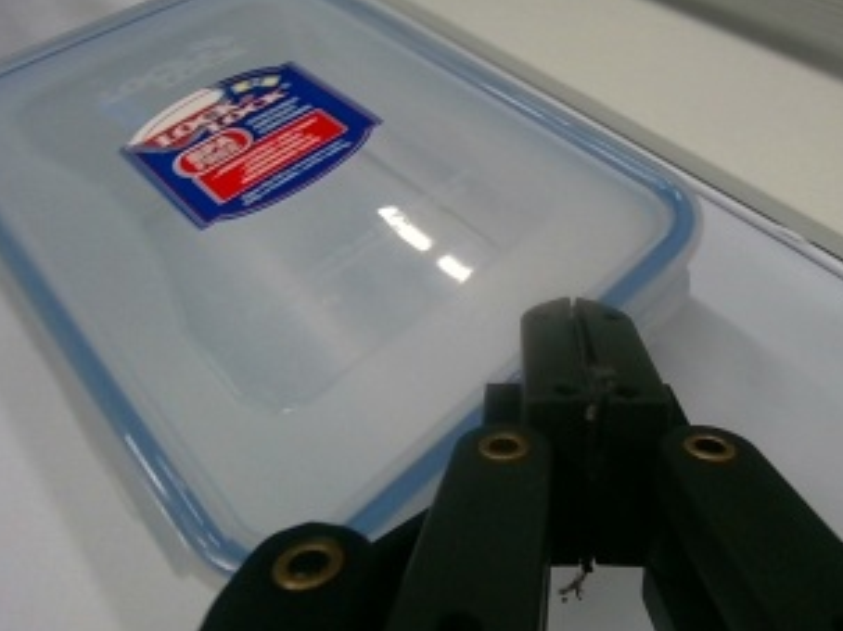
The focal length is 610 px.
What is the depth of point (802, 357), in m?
0.187
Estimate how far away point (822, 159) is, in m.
0.220
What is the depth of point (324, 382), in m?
0.178
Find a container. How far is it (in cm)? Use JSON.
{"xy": [285, 207], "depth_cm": 21.2}
